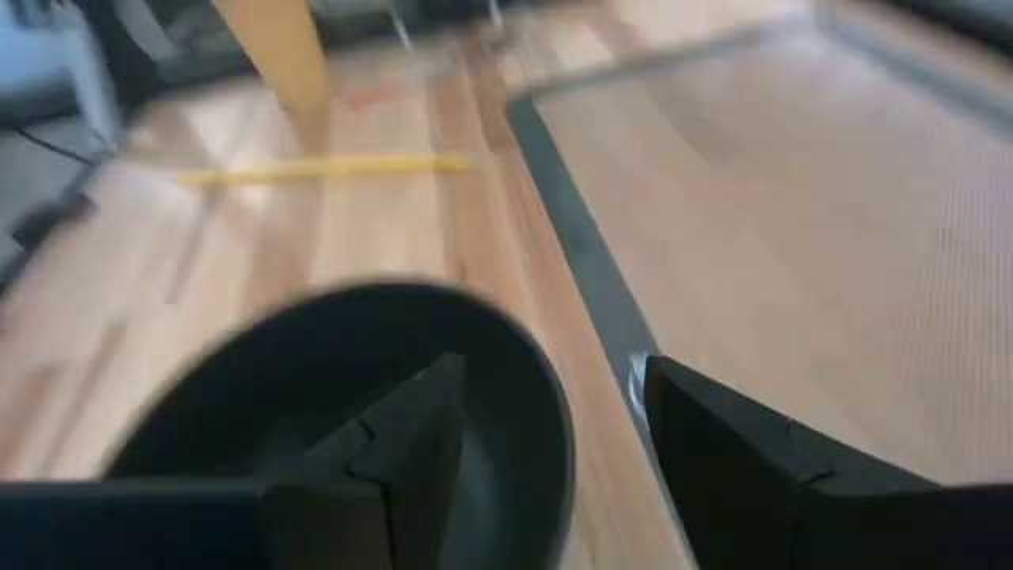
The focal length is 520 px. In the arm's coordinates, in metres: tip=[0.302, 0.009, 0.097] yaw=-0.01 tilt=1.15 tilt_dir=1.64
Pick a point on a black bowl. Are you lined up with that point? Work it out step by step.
Black bowl: pixel (293, 377)
Where the gripper would land if it went straight down: (590, 553)
Offset right in the picture ≈ -0.118 m
Offset up in the picture ≈ 0.065 m
Picture right, in the arm's axes = (cos(yaw), sin(yaw)) = (cos(-0.01), sin(-0.01)) = (1.000, -0.010)
Picture up, in the arm's axes = (-sin(yaw), cos(yaw)) = (0.010, 1.000)
Move = offset right × picture right + offset up × picture up = -0.118 × (1.000, -0.010) + 0.065 × (0.010, 1.000) = (-0.117, 0.066) m
Goal = tip + move = (0.302, 0.009) + (-0.117, 0.066) = (0.185, 0.075) m
Distance to move = √((-0.117)² + 0.066²) = 0.134 m
Lined up (within 0.02 m)? 0.134 ≥ 0.02, so no
